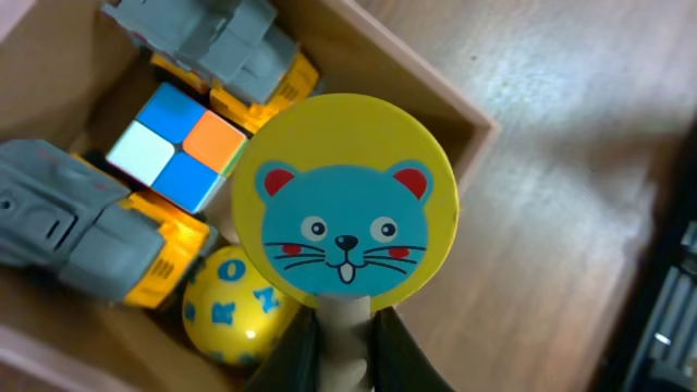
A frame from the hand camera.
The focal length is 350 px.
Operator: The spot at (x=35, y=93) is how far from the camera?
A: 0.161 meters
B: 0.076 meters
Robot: A
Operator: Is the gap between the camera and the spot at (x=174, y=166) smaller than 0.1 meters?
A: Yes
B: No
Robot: B
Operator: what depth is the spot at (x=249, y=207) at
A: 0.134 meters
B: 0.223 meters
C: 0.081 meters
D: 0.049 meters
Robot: C
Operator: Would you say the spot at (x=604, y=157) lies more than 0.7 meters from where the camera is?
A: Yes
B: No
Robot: B
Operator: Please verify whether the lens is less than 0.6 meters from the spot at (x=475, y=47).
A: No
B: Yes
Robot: B
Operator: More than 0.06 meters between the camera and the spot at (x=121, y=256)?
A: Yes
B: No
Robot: A
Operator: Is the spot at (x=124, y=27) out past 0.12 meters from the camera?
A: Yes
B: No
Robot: A
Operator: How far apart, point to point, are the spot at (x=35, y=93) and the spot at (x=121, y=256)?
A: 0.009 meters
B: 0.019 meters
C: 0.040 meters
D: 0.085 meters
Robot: D
